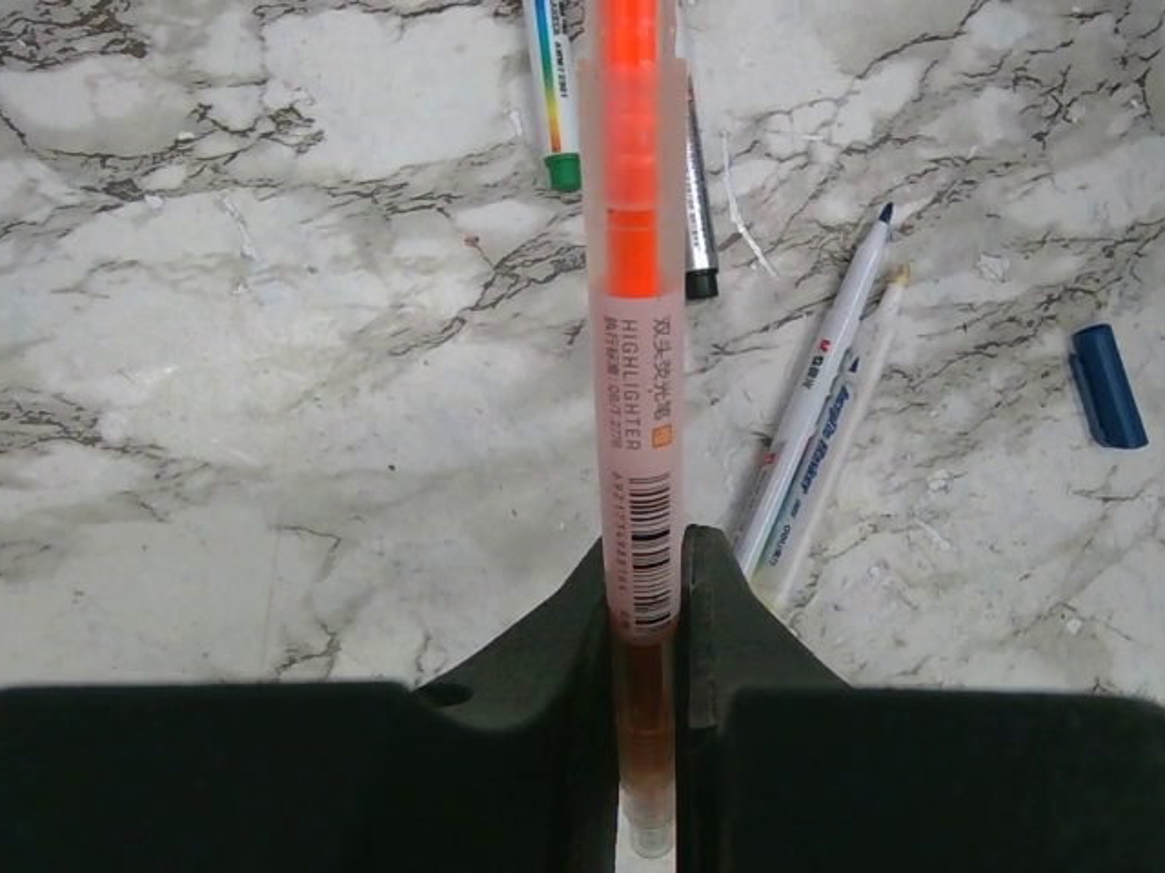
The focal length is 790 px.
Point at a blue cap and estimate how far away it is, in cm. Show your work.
Position in the image: (1107, 382)
Opposite edges: (1083, 329), (1123, 450)
Size in pixels = √((1123 − 1083)² + (450 − 329)²) = 127 px
Real size ≈ 4.1 cm
Depth = focal length × real size / size in pixels = 790 × 4.1 / 127 = 25.5 cm
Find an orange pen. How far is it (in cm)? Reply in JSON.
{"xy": [630, 326], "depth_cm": 7.9}
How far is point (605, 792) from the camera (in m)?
0.102
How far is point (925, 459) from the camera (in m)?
0.246
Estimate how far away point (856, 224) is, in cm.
23.3
